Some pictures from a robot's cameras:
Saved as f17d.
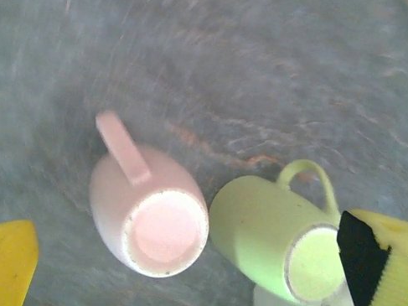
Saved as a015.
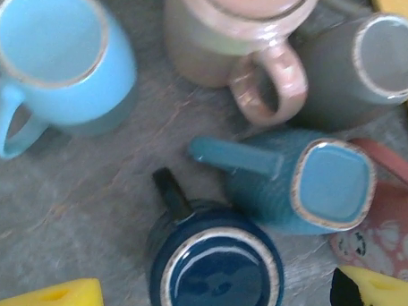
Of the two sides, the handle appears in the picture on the right.
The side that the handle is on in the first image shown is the left.
